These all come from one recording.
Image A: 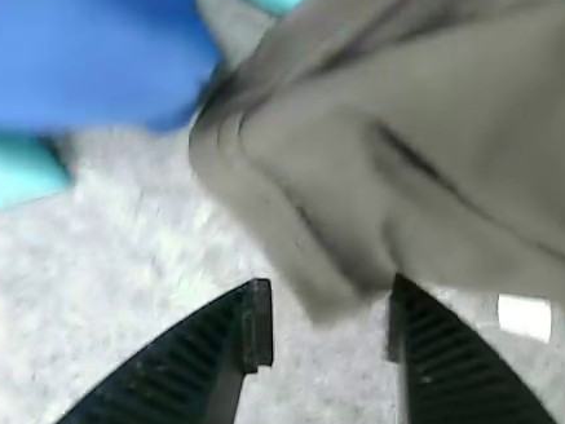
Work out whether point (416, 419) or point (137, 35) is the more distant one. Point (137, 35).
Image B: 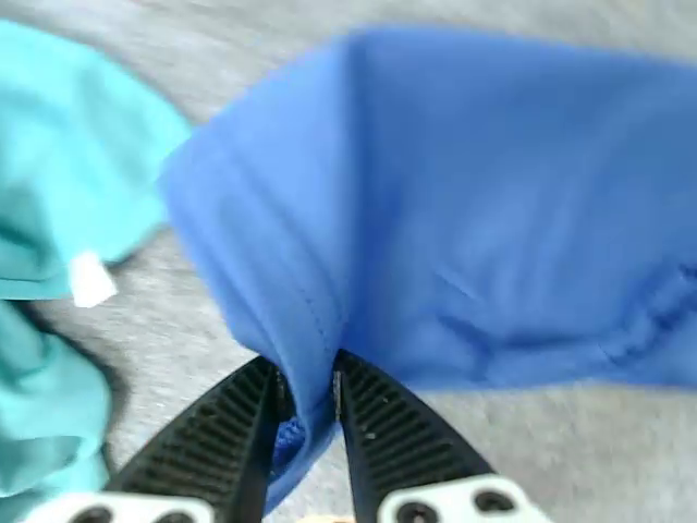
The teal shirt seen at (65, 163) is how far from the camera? 17.5 cm.
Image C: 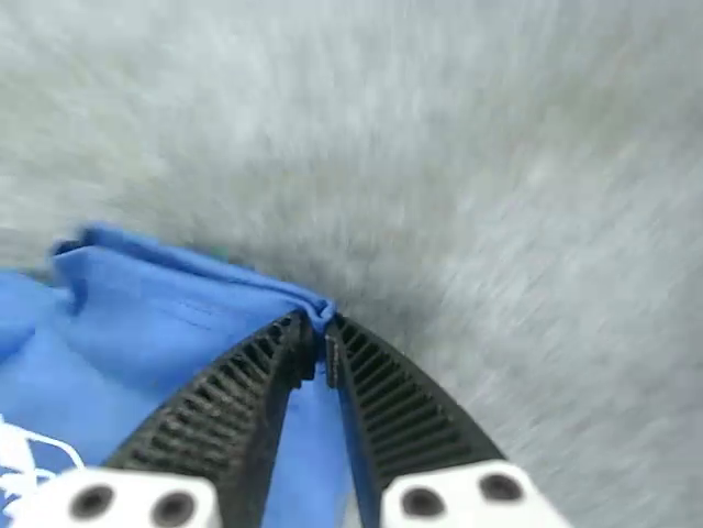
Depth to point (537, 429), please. 21.1 cm.
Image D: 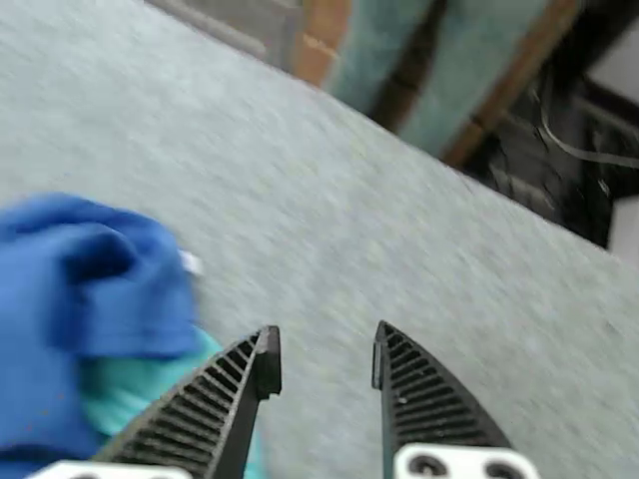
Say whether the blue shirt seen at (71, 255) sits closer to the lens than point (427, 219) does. Yes.
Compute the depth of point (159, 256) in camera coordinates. 28.2 cm.
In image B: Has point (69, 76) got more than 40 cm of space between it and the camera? No.
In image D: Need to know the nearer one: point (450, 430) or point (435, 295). Point (450, 430).
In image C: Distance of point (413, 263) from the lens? 19.8 cm.
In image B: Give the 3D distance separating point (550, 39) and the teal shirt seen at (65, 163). 16.9 cm.
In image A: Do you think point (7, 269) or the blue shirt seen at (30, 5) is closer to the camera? The blue shirt seen at (30, 5).
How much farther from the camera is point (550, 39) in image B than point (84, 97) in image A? 4.6 cm.
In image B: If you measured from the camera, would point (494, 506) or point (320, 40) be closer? Point (494, 506).
